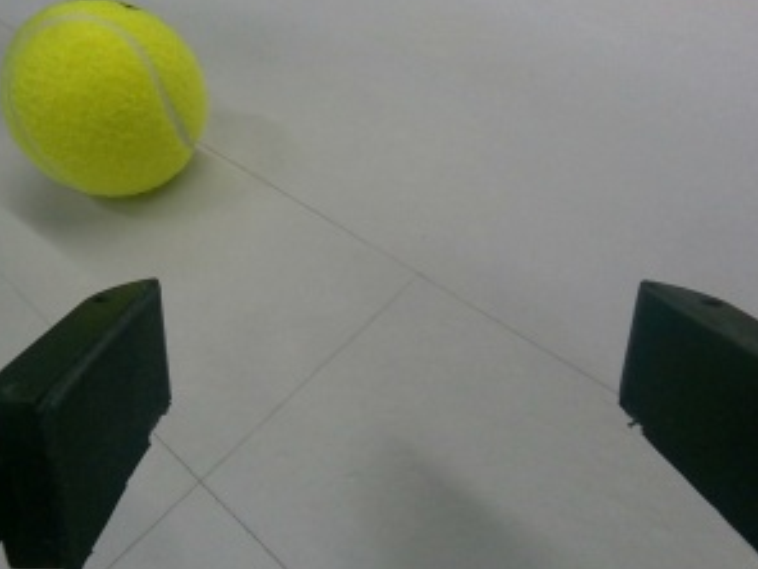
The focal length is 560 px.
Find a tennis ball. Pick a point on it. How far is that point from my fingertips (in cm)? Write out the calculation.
Where the fingertips would meet: at (386, 314), depth ≈ 11.2 cm
Tennis ball: at (103, 93), depth ≈ 17.0 cm
Forward = object depth − fingertip depth = 17.0 − 11.2 = 5.8 cm
Right of the fingertips ≈ -8.2 cm
Down from the fingertips ≈ -6.4 cm
Total distance = √(forward² + right² + down²) = √(5.8² + (-8.2)² + (-6.4)²) = 11.9 cm
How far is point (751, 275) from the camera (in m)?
0.183
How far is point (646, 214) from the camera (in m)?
0.203
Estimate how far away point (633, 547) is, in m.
0.130
